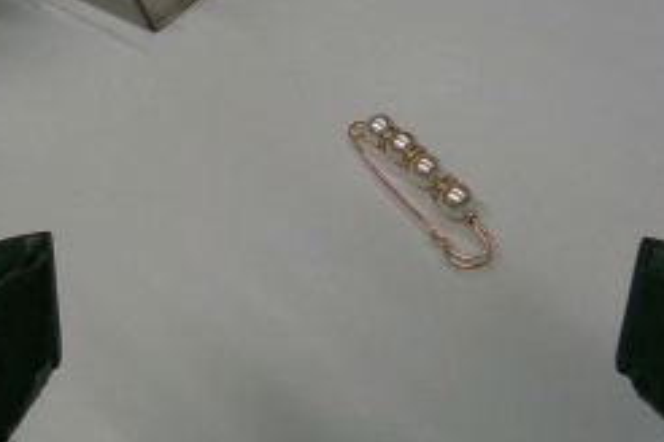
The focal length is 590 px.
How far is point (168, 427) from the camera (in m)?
0.167
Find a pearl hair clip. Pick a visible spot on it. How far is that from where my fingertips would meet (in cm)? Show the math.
Where the fingertips would meet: at (323, 241), depth ≈ 11.2 cm
Pearl hair clip: at (376, 133), depth ≈ 21.6 cm
Forward = object depth − fingertip depth = 21.6 − 11.2 = 10.4 cm
Right of the fingertips ≈ 2.8 cm
Down from the fingertips ≈ -3.4 cm
Total distance = √(forward² + right² + down²) = √(10.4² + 2.8² + (-3.4)²) = 11.3 cm
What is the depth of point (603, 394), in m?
0.148
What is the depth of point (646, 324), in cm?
8.4
